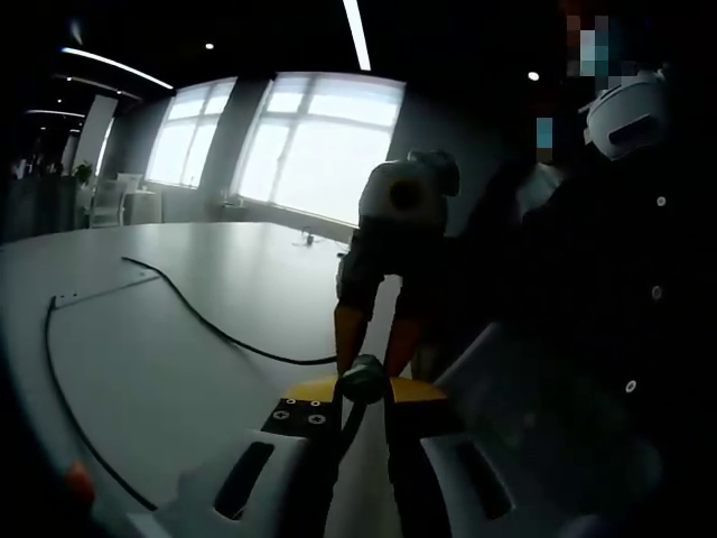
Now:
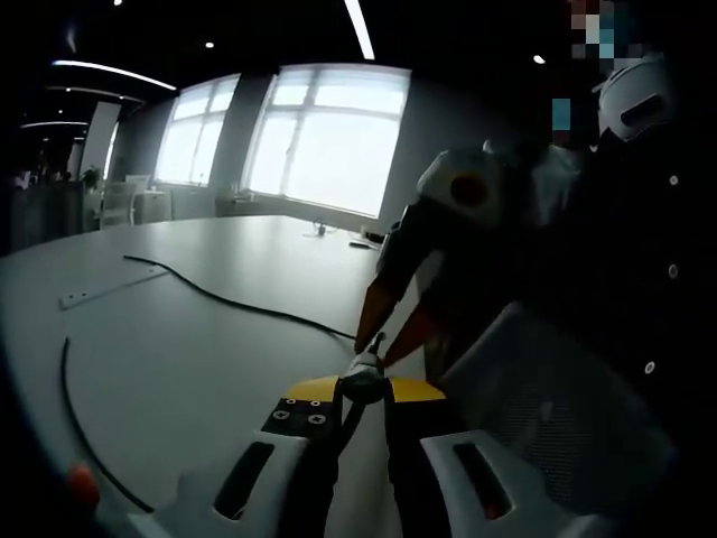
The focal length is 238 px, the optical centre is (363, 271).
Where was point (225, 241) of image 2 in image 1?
[214, 247]
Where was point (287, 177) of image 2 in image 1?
[277, 184]
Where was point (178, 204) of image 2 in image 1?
[168, 206]
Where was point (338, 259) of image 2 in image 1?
[325, 270]
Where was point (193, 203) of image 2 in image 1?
[183, 206]
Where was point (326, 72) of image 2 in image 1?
[322, 81]
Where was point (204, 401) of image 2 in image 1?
[194, 409]
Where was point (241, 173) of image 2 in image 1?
[231, 178]
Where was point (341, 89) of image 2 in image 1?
[335, 98]
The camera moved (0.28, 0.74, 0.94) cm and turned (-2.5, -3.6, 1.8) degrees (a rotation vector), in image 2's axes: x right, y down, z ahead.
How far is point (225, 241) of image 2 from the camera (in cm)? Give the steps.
Match in image 1: (214, 247)
Lens distortion: too large to triangulate
Depth ≈ 78.5 cm
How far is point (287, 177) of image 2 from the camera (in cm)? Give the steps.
Match in image 1: (277, 184)
Lens distortion: too large to triangulate
Depth ≈ 253.7 cm
